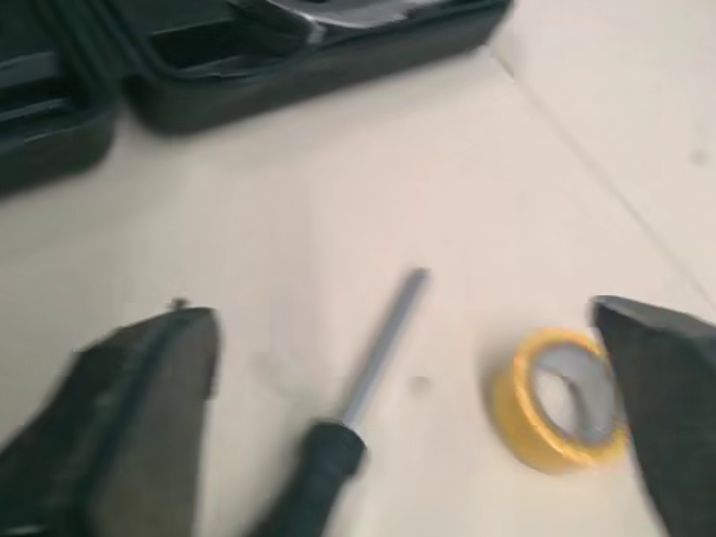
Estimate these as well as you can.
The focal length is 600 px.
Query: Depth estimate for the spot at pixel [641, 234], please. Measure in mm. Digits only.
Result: 274
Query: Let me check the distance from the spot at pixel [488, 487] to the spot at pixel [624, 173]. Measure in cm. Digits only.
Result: 17.8
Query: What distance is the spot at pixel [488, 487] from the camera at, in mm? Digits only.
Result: 191
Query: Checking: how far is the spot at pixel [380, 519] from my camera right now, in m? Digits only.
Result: 0.177
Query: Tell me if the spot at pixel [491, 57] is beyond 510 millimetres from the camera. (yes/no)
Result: No
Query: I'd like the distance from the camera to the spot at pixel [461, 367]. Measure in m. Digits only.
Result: 0.210
